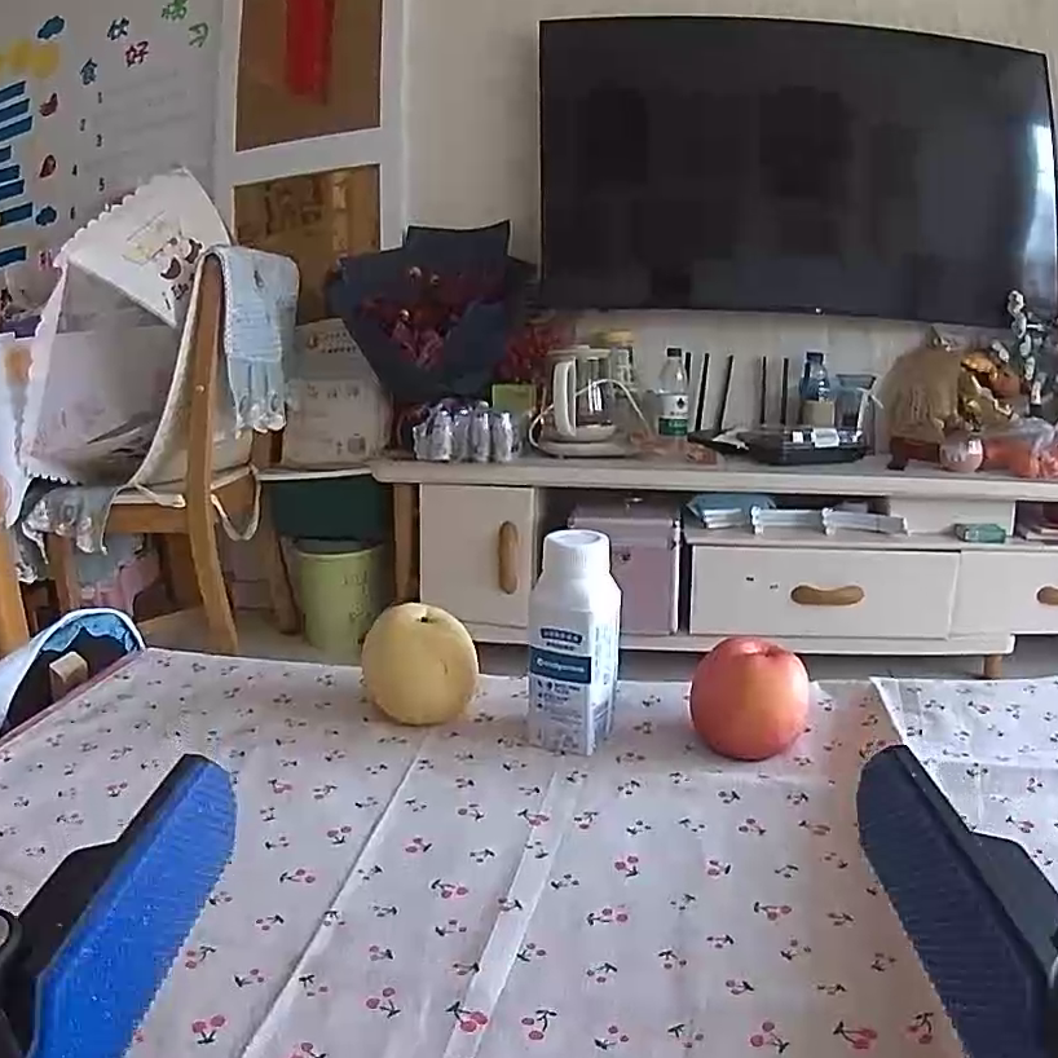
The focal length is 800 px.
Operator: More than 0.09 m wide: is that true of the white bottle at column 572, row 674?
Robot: No
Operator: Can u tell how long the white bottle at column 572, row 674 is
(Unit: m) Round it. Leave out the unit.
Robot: 0.14
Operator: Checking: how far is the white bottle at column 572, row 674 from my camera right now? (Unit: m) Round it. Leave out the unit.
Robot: 0.48
